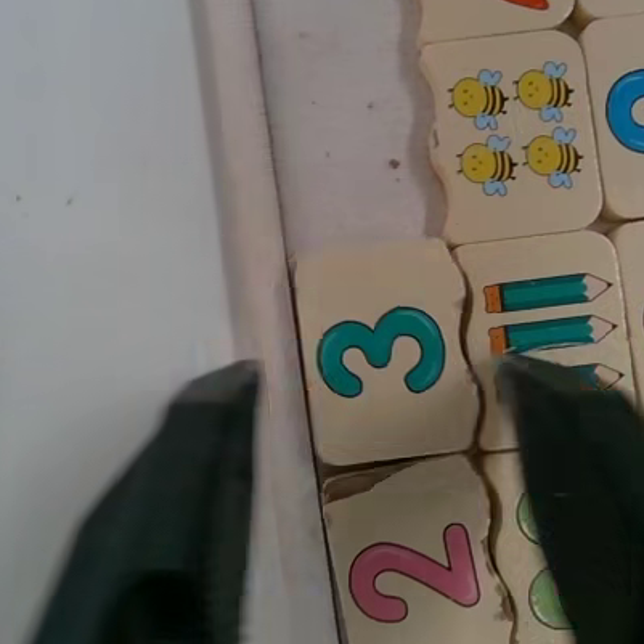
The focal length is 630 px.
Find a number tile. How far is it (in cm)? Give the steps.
Location: (424, 603)
Opposite edges: (338, 585), (486, 555)
Apparent size = √((486 - 338)² + (585 - 555)²) = 151 px
Physical size ≈ 2.6 cm
Depth = focal length × physical size / apparent size = 630 × 2.6 / 151 = 10.8 cm
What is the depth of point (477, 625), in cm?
10.8
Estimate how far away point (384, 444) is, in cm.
10.9
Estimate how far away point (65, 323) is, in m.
0.112
